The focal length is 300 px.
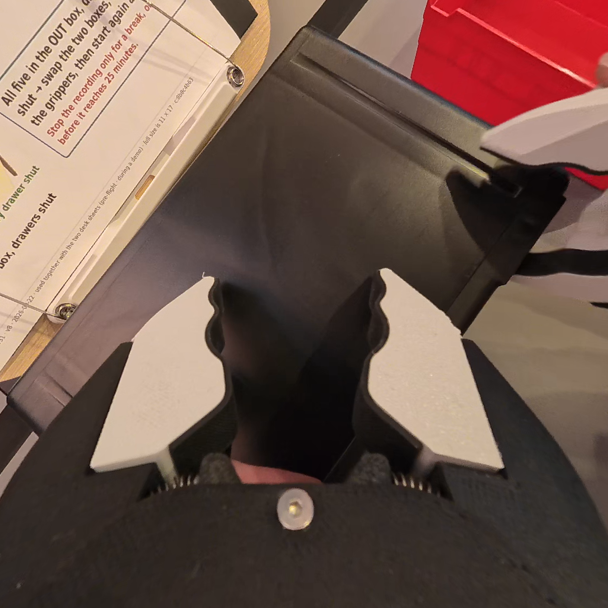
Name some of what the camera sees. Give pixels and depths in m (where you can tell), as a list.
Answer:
- red bin (520,40)
- black cabinet (327,175): 0.150 m
- printed instruction sheet (56,98): 0.167 m

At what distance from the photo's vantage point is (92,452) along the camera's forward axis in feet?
0.197

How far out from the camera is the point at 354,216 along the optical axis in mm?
147

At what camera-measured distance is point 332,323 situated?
0.464 feet

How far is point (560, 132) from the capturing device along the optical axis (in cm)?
11.1

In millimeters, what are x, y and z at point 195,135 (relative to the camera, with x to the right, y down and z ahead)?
(-72, -112, 196)

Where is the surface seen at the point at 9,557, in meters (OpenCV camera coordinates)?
(-0.046, 0.039, 0.046)

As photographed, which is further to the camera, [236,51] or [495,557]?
[236,51]

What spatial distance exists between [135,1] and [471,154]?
0.211 metres

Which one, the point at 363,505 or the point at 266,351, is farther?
the point at 266,351

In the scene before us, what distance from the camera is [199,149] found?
20.5 cm

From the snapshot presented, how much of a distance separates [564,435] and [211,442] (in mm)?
413

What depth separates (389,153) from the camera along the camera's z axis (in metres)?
0.149

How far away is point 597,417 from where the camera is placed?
331mm

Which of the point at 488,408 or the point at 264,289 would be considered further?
the point at 264,289

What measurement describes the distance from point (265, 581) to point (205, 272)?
0.418ft

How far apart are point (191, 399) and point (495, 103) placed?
437mm

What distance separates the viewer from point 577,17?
0.376 m
